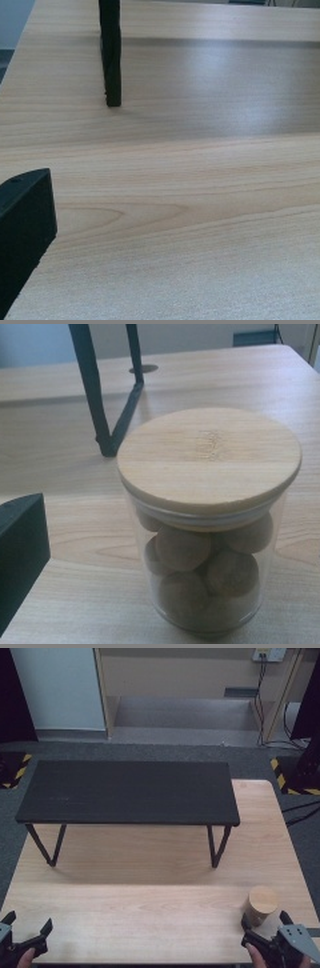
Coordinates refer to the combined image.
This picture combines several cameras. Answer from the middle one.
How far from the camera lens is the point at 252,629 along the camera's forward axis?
0.591ft

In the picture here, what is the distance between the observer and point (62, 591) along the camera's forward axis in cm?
21.3

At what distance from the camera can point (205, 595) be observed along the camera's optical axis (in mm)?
153

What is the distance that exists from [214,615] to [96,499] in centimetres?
17.3

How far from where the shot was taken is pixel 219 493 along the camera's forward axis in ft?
0.389

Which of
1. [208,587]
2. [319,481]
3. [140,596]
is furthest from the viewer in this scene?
[319,481]

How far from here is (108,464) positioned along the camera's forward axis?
0.346 meters

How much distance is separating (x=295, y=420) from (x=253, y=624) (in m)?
0.299

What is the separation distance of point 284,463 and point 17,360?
1.906m

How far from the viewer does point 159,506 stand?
0.123 meters

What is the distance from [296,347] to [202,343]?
48.9 centimetres

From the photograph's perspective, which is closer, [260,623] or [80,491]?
[260,623]

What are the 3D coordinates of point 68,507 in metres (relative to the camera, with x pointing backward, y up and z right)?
(-0.289, -0.023, -0.091)

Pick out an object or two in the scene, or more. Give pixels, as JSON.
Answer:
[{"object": "glass jar", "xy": [208, 524]}, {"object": "round wooden lid", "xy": [209, 461]}]

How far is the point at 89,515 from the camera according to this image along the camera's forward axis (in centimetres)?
27.7

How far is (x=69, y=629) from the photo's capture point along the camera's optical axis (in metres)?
0.189

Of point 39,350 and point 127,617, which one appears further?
point 39,350

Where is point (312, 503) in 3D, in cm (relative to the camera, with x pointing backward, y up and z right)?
(-26.4, -1.8, 13.9)
